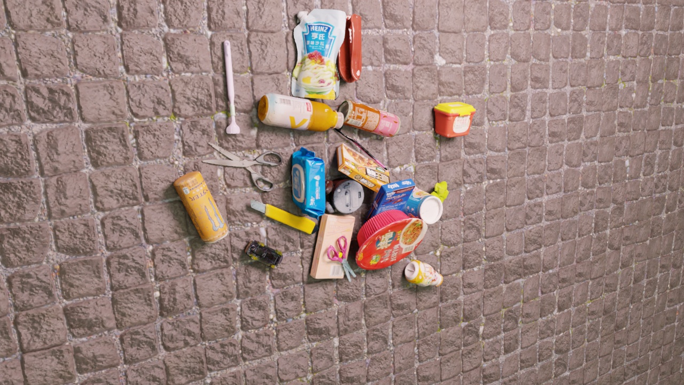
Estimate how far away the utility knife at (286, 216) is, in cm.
112.3
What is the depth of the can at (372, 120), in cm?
115.9
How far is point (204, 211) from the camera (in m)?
0.98
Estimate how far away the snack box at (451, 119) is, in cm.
126.7
